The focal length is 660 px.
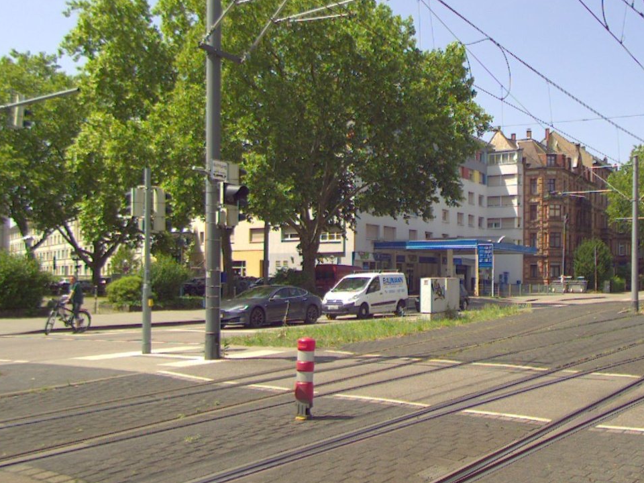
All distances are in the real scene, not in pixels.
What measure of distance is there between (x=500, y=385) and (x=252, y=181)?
2811 centimetres

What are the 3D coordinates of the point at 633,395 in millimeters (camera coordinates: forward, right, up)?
(7691, 3821, -1812)

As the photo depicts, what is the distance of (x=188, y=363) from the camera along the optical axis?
1064 cm

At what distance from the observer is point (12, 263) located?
86.2ft

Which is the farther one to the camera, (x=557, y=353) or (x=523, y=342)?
(x=523, y=342)

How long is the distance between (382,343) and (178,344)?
4122mm

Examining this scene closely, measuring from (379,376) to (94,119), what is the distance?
3920 centimetres

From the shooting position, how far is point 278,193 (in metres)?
34.5

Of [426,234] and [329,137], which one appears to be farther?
[426,234]

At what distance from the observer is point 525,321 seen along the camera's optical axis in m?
19.1

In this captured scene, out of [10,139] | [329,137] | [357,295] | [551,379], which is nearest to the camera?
[551,379]

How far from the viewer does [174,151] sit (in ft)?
126

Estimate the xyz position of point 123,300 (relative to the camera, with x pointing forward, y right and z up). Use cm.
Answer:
(3001, -860, -254)

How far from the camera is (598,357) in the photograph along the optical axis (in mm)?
11043

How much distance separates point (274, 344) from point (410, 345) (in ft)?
8.92

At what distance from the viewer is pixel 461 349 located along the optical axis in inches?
484

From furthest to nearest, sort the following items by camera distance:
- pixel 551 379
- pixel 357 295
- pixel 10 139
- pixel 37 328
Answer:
pixel 10 139
pixel 357 295
pixel 37 328
pixel 551 379

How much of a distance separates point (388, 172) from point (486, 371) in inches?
1191

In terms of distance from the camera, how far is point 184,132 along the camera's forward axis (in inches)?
1379

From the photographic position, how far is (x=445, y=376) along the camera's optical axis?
9.16 m

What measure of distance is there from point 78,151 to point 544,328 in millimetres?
36553

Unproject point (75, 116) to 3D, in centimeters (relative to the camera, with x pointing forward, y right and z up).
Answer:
(5271, -1844, 905)

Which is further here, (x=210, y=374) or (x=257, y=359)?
(x=257, y=359)
